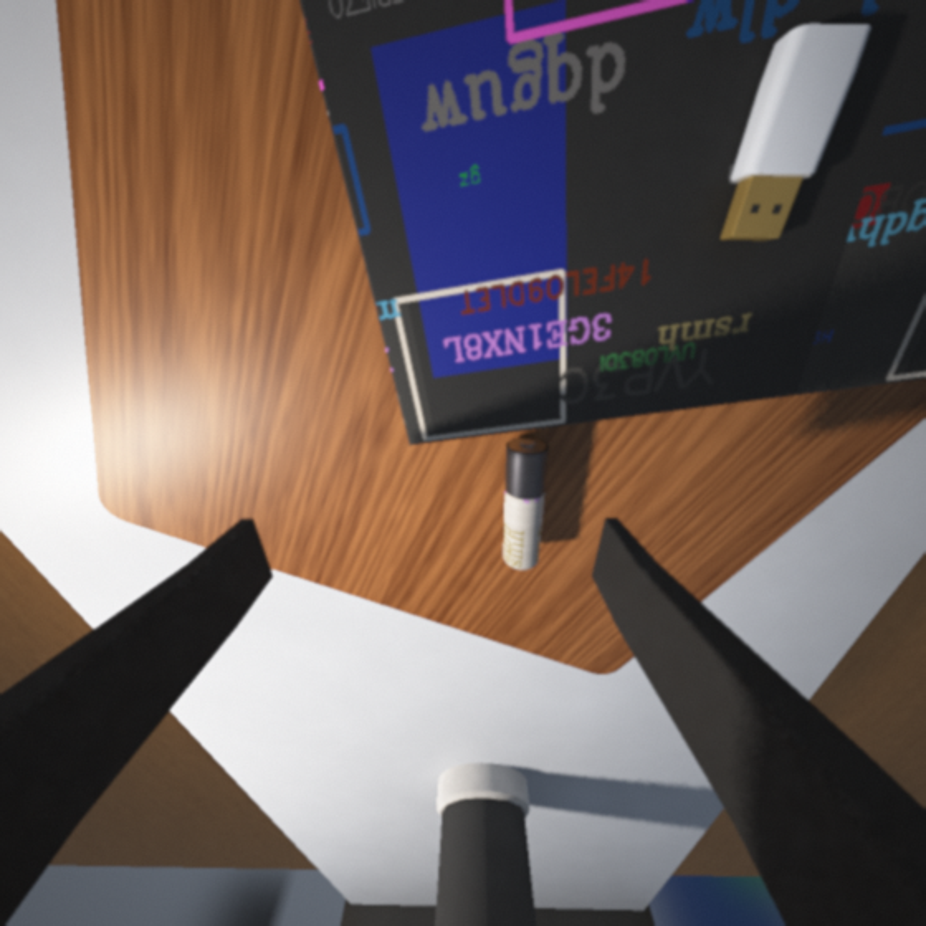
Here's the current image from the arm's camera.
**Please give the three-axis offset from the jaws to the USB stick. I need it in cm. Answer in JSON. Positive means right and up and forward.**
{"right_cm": 8.2, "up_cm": 10.4, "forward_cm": 1.8}

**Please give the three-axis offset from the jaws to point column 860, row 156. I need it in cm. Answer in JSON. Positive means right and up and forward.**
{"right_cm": 10.7, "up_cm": 10.1, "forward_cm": 2.5}

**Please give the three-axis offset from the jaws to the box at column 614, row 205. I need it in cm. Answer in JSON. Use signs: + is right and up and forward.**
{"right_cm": 4.9, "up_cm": 9.1, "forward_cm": 2.7}

